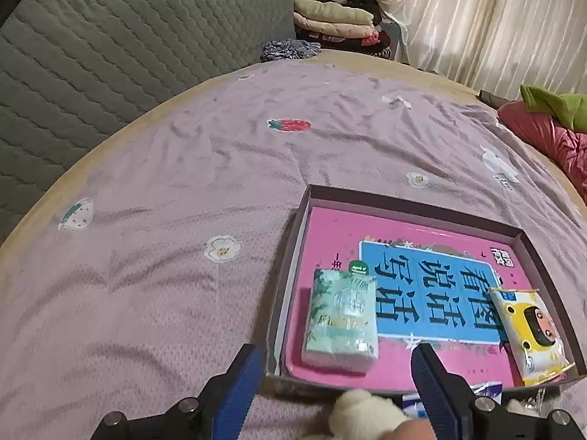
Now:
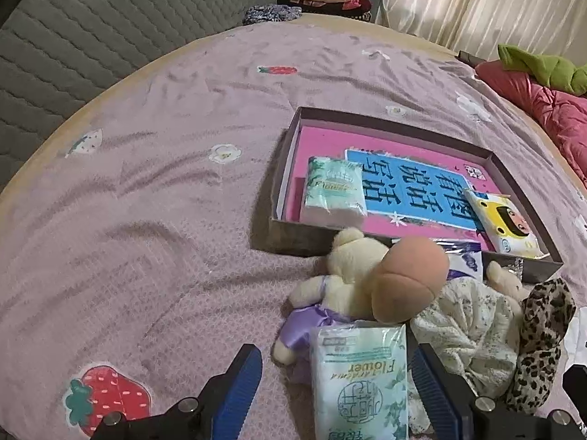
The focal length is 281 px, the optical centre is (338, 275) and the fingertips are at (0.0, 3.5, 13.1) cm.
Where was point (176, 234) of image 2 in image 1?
[166, 367]
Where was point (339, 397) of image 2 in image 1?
out of view
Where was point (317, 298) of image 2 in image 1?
out of view
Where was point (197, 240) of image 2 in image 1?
[188, 379]
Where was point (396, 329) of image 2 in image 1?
out of view
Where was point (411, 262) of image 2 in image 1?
out of view
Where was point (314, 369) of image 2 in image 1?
out of view
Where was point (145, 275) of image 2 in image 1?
[138, 405]
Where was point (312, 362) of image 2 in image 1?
out of view
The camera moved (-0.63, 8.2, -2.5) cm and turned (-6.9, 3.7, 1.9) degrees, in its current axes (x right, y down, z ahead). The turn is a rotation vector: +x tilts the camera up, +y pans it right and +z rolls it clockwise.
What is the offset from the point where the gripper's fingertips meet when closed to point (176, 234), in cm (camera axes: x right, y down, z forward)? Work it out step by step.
Match in image 1: (166, 367)
Lens distortion: too large to triangulate
Estimated depth ≈ 19.1 cm
Right of the camera ≈ -12.7 cm
Down from the camera ≈ -3.2 cm
Offset = (right, down, depth) - fingertips = (-12.7, -3.2, 19.1) - (0.0, 3.5, 13.1) = (-12.7, -6.7, 6.0) cm
Is that point where the fingertips would close? no
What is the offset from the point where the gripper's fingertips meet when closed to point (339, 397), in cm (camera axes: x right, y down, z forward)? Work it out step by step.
Match in image 1: out of view, so can't triangulate
Estimated depth ≈ 14.2 cm
Right of the camera ≈ 0.0 cm
Down from the camera ≈ 6.6 cm
Offset = (right, down, depth) - fingertips = (0.0, 6.6, 14.2) - (0.0, 3.5, 13.1) = (0.0, 3.1, 1.1) cm
Is that point where the fingertips would close? no
